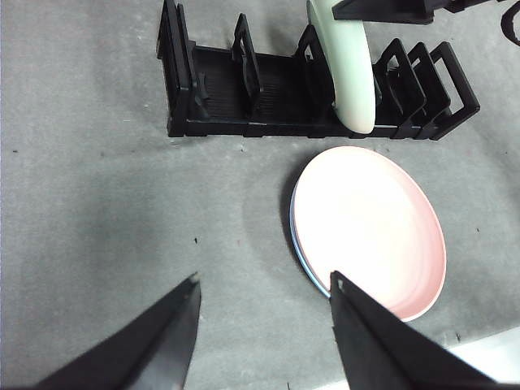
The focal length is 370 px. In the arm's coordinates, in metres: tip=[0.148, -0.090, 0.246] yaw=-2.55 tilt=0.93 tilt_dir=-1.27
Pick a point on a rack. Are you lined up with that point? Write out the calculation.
Rack: pixel (220, 106)
Where the gripper would land if lowered vertically: (172, 358)
Offset right in the image ≈ 0.020 m
Offset up in the image ≈ 0.266 m
Image right, in the arm's axes = (cos(yaw), sin(yaw)) = (cos(-2.55), sin(-2.55)) = (-0.830, -0.558)
Image up, in the arm's axes = (-sin(yaw), cos(yaw)) = (0.558, -0.830)
Move = offset right * image right + offset up * image up = 0.020 * (-0.830, -0.558) + 0.266 * (0.558, -0.830) = (0.132, -0.232) m
Goal = tip + move = (0.148, -0.090) + (0.132, -0.232) = (0.280, -0.322) m
Distance to move = sqrt(0.132^2 + (-0.232)^2) = 0.267 m
Lined up (within 0.02 m)? 0.267 >= 0.02, so no
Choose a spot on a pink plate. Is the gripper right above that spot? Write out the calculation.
Pink plate: pixel (370, 227)
Where the gripper would land if lowered vertically: (172, 358)
Offset right in the image ≈ 0.214 m
Offset up in the image ≈ 0.149 m
Image right, in the arm's axes = (cos(yaw), sin(yaw)) = (cos(-2.55), sin(-2.55)) = (-0.830, -0.558)
Image up, in the arm's axes = (-sin(yaw), cos(yaw)) = (0.558, -0.830)
Move = offset right * image right + offset up * image up = 0.214 * (-0.830, -0.558) + 0.149 * (0.558, -0.830) = (-0.094, -0.243) m
Goal = tip + move = (0.148, -0.090) + (-0.094, -0.243) = (0.054, -0.333) m
Distance to move = sqrt((-0.094)^2 + (-0.243)^2) = 0.261 m
Lined up (within 0.02 m)? 0.261 >= 0.02, so no
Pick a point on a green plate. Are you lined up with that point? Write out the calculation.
Green plate: pixel (345, 70)
Where the gripper would land if lowered vertically: (172, 358)
Offset right in the image ≈ 0.115 m
Offset up in the image ≈ 0.241 m
Image right, in the arm's axes = (cos(yaw), sin(yaw)) = (cos(-2.55), sin(-2.55)) = (-0.830, -0.558)
Image up, in the arm's axes = (-sin(yaw), cos(yaw)) = (0.558, -0.830)
Move = offset right * image right + offset up * image up = 0.115 * (-0.830, -0.558) + 0.241 * (0.558, -0.830) = (0.039, -0.264) m
Goal = tip + move = (0.148, -0.090) + (0.039, -0.264) = (0.187, -0.354) m
Distance to move = sqrt(0.039^2 + (-0.264)^2) = 0.267 m
Lined up (within 0.02 m)? 0.267 >= 0.02, so no
